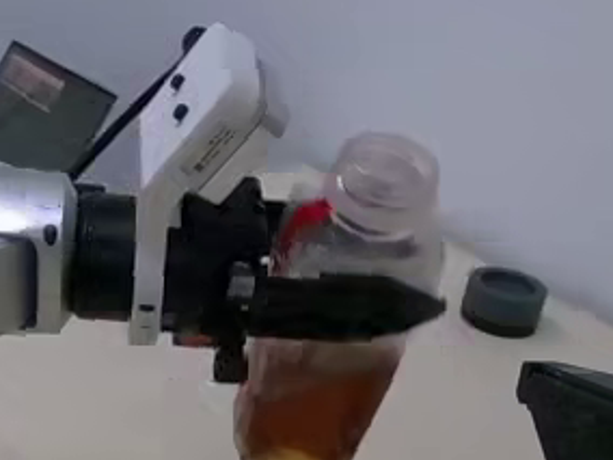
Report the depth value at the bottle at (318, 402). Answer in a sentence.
The camera is separated from the bottle at (318, 402) by 0.341 m.
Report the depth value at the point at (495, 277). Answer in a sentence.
The camera is separated from the point at (495, 277) by 0.721 m.
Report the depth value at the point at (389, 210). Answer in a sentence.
The camera is separated from the point at (389, 210) by 0.298 m.
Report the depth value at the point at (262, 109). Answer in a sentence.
The camera is separated from the point at (262, 109) by 0.254 m.
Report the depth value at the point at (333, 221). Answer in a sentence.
The camera is separated from the point at (333, 221) by 0.298 m.
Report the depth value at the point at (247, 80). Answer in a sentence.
The camera is separated from the point at (247, 80) by 0.254 m.
